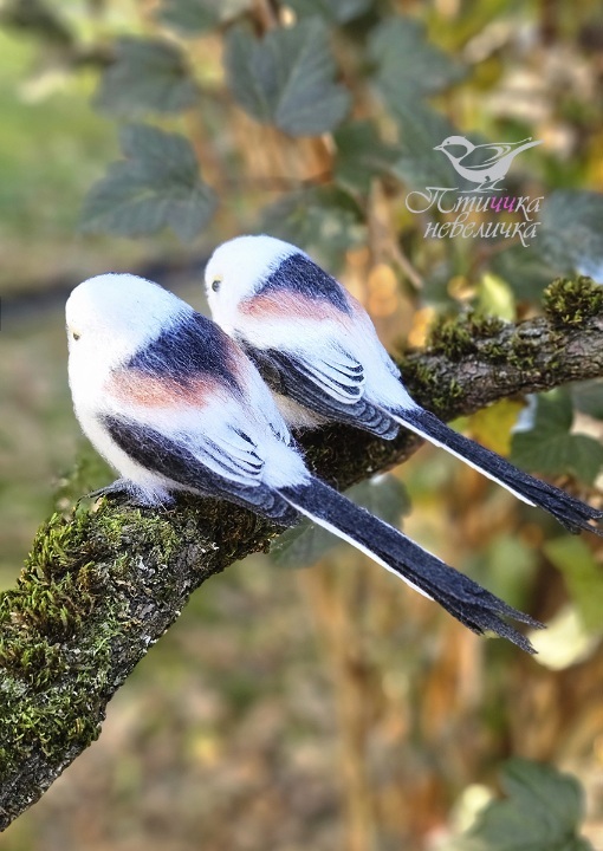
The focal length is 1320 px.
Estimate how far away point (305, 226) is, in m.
0.441
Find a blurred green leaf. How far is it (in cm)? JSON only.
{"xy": [530, 812], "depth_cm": 44.8}
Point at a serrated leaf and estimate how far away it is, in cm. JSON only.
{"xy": [322, 540], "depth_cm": 35.2}
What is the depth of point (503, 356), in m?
0.356
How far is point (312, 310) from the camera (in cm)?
35.2
